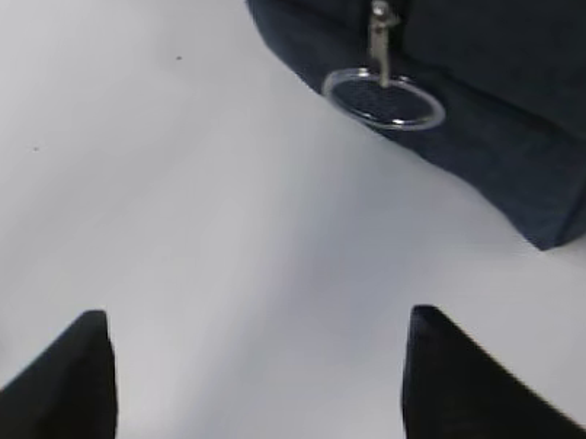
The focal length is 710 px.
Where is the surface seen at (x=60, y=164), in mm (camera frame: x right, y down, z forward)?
(-91, -21, 277)

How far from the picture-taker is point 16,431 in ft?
0.27

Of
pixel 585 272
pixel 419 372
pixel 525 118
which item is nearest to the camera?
pixel 419 372

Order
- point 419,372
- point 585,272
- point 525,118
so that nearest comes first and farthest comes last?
1. point 419,372
2. point 525,118
3. point 585,272

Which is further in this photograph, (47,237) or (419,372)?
(47,237)

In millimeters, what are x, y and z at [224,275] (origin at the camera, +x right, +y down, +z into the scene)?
(-24, 20, 252)

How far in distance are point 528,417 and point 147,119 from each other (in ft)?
0.69

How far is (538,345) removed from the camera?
0.22 m

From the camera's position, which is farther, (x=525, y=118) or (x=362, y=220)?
(x=362, y=220)

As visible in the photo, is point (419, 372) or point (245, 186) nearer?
point (419, 372)

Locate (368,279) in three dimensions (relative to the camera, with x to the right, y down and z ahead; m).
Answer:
(0.025, 0.020, 0.239)

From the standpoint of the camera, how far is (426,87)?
0.508ft

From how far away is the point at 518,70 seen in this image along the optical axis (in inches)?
5.04

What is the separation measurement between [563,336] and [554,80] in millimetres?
118

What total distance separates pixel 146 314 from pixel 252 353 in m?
0.04

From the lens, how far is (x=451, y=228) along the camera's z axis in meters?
0.23

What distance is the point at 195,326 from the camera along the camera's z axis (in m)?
0.25

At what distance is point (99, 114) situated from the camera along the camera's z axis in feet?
0.91

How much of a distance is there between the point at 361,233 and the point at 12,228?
0.14 metres

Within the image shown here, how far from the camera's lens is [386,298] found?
236 millimetres

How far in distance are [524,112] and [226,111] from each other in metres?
0.14

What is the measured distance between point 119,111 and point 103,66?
21 millimetres

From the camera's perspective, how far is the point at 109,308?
26.2 cm
